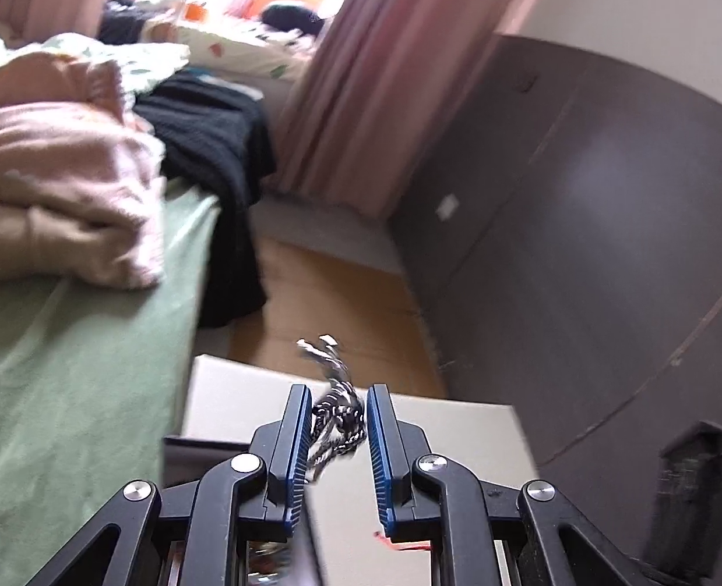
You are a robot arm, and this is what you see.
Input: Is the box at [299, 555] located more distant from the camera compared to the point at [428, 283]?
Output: no
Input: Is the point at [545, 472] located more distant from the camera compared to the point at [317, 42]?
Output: no
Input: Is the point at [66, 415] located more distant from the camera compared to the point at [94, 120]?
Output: no
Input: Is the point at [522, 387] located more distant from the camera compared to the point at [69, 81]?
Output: yes
